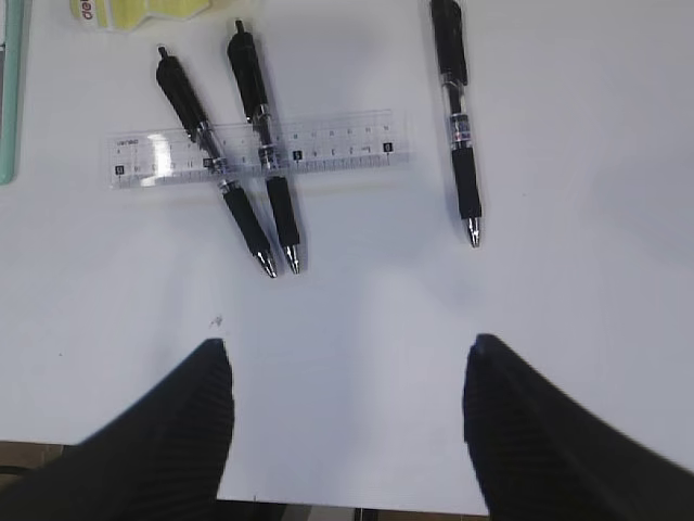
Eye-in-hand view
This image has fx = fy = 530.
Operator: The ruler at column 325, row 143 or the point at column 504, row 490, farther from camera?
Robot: ruler at column 325, row 143
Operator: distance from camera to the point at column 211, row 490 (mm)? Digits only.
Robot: 104
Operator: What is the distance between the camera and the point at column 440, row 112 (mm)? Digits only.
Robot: 299
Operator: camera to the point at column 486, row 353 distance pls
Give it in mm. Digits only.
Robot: 105
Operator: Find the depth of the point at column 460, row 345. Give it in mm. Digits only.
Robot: 292
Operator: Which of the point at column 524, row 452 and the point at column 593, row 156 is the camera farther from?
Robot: point at column 593, row 156
